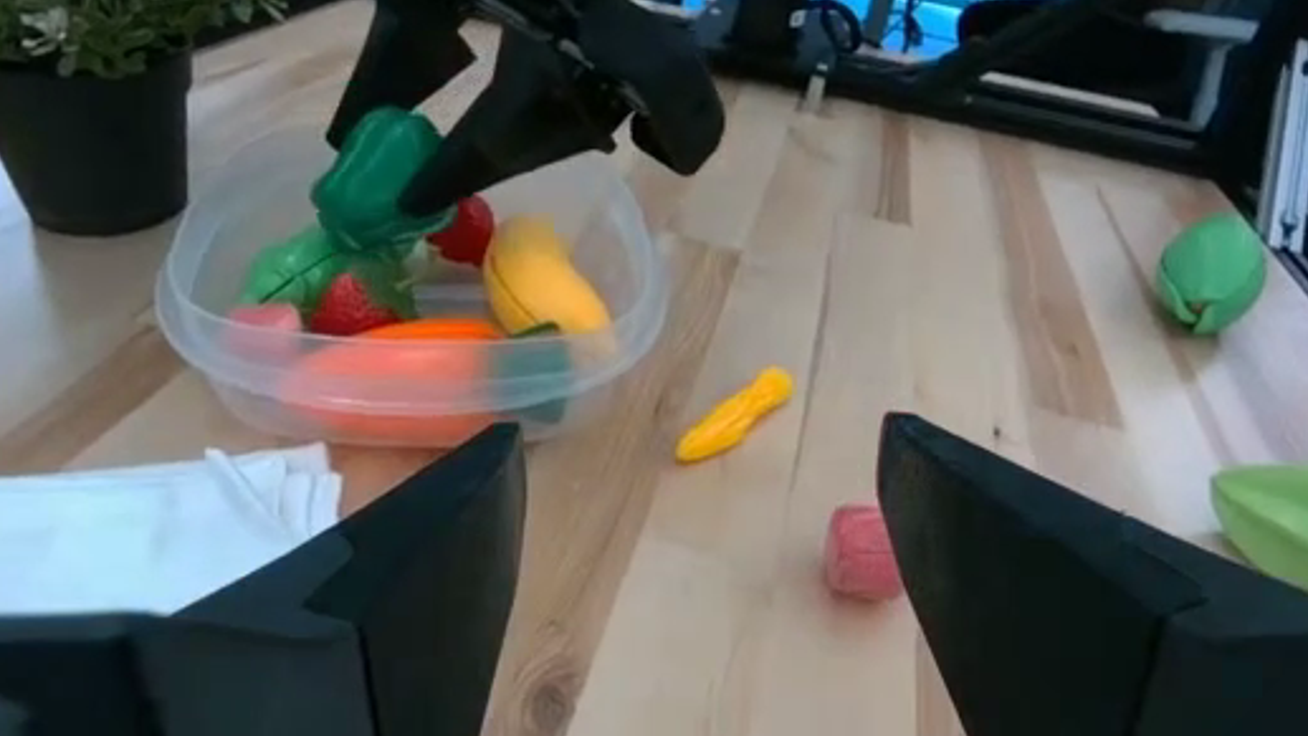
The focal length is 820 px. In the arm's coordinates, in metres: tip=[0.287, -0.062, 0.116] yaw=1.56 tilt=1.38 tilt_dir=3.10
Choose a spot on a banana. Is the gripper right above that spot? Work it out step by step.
Banana: pixel (540, 292)
Where the gripper would land: below the image
Gap right in the image ~ -0.027 m
Gap up in the image ~ 0.189 m
Image right, in the arm's axes = (cos(yaw), sin(yaw)) = (cos(1.56), sin(1.56)) = (0.011, 1.000)
Image up, in the arm's axes = (-sin(yaw), cos(yaw)) = (-1.000, 0.011)
Move = gap right * image right + gap up * image up = -0.027 * (0.011, 1.000) + 0.189 * (-1.000, 0.011) = (-0.189, -0.025) m
Target = tip + move = (0.287, -0.062) + (-0.189, -0.025) = (0.098, -0.087) m
Length of the move = sqrt((-0.189)**2 + (-0.025)**2) = 0.191 m
Lined up (within 0.02 m)? 0.191 >= 0.02, so no
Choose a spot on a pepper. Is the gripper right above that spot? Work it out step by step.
Pepper: pixel (719, 431)
Where the gripper would land: below the image
Gap right in the image ~ 0.046 m
Gap up in the image ~ 0.152 m
Image right, in the arm's axes = (cos(yaw), sin(yaw)) = (cos(1.56), sin(1.56)) = (0.011, 1.000)
Image up, in the arm's axes = (-sin(yaw), cos(yaw)) = (-1.000, 0.011)
Move = gap right * image right + gap up * image up = 0.046 * (0.011, 1.000) + 0.152 * (-1.000, 0.011) = (-0.151, 0.048) m
Target = tip + move = (0.287, -0.062) + (-0.151, 0.048) = (0.136, -0.014) m
Length of the move = sqrt((-0.151)**2 + 0.048**2) = 0.158 m
Lined up (within 0.02 m)? 0.158 >= 0.02, so no
